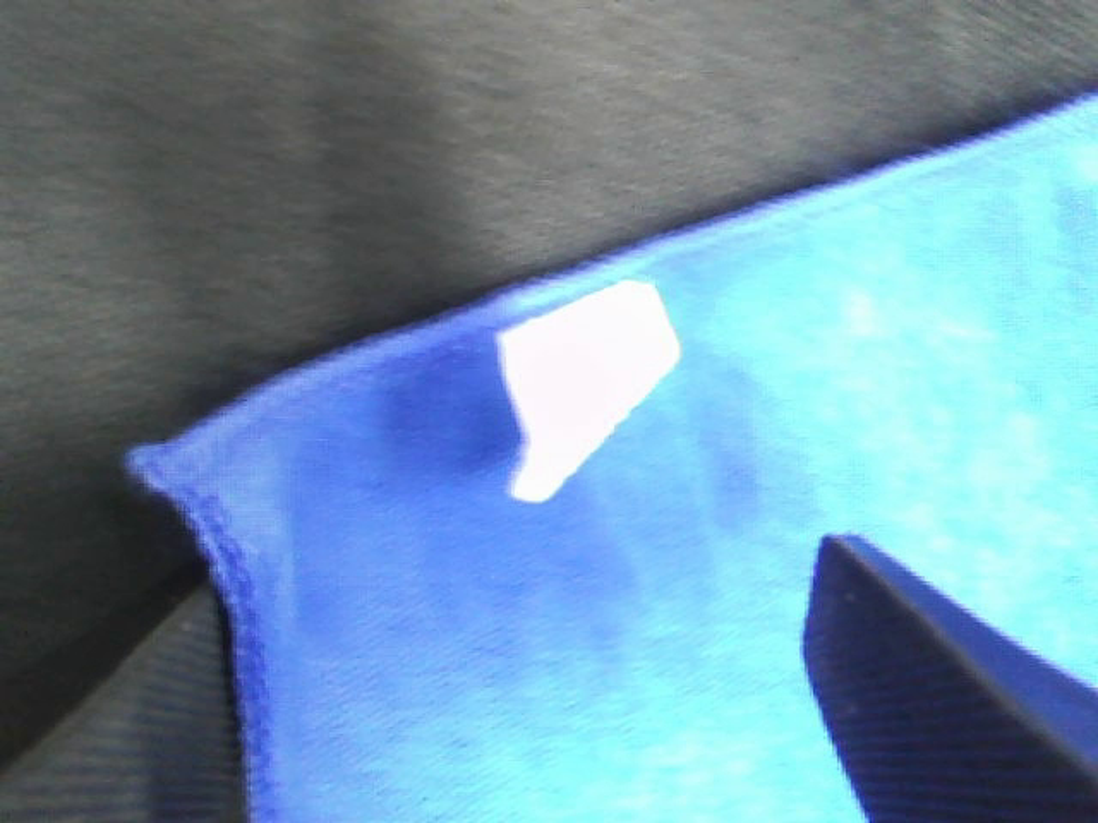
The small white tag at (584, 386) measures 3.0 centimeters across.
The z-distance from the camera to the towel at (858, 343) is 15.1 centimeters.
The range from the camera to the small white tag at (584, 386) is 13.5 centimeters.
